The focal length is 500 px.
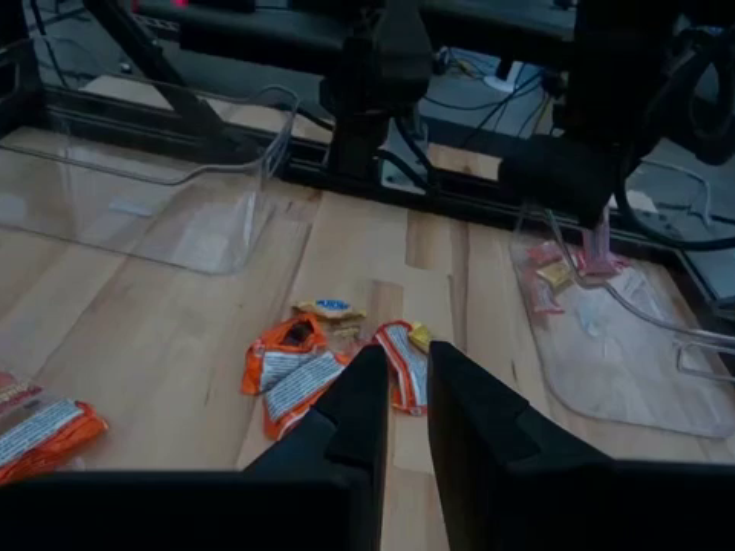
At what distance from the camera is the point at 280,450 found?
6.2 centimetres

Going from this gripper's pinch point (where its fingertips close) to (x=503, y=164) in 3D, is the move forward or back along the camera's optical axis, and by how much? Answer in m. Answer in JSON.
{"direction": "forward", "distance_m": 0.205}

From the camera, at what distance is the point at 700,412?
39.9 cm

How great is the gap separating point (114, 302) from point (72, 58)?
0.392 meters

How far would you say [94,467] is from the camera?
0.875ft

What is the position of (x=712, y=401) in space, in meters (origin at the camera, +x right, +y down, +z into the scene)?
(0.279, 0.102, 0.412)

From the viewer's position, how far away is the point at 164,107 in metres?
0.568

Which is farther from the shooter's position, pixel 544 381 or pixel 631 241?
pixel 631 241

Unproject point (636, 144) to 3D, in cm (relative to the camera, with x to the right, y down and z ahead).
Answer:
(16.8, -8.2, 31.8)

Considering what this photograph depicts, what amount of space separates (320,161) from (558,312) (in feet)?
0.969

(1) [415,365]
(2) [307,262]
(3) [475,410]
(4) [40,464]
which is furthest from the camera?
(2) [307,262]

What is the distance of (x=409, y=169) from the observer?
0.550 metres

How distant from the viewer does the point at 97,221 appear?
1.257 feet

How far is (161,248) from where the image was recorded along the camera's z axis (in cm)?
39.5

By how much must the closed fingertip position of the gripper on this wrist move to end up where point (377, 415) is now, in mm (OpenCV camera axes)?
(-4, 1, -37)

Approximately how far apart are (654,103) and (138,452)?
0.363 m

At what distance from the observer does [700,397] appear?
413 millimetres

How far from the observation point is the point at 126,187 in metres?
0.356

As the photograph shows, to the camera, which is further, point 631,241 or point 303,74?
point 303,74

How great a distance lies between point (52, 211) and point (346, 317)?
25.1cm

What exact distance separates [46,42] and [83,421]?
44.1 centimetres

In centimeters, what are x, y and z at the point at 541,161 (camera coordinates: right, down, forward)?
(10.4, -6.8, 30.3)

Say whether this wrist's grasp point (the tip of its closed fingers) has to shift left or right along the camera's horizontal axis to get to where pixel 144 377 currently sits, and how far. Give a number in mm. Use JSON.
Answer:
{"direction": "left", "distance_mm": 152}

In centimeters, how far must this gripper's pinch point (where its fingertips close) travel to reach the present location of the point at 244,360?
25.6

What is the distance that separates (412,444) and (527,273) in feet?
0.754

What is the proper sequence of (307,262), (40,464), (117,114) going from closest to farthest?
(40,464)
(307,262)
(117,114)

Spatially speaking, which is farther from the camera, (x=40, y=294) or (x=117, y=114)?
(x=117, y=114)
